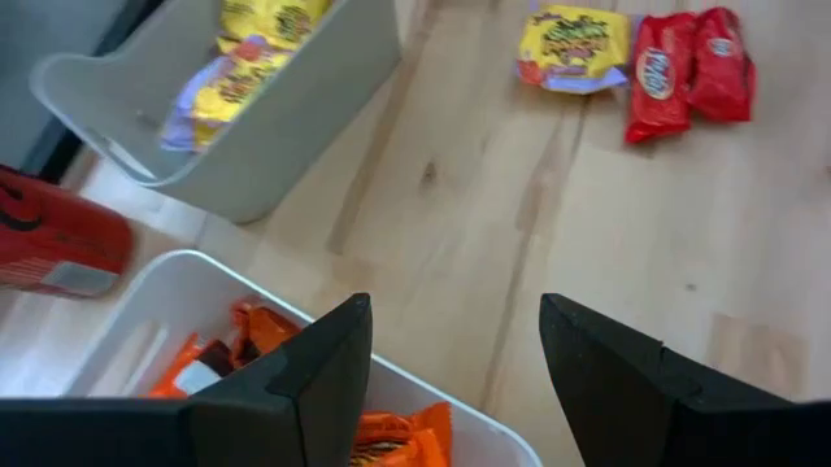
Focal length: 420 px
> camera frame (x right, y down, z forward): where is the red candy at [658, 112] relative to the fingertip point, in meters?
(0.129, -0.092, 0.132)
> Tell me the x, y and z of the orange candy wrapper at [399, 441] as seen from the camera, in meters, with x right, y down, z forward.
(-0.009, 0.098, 0.201)
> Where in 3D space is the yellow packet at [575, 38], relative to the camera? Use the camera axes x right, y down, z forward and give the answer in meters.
(0.101, -0.129, 0.270)
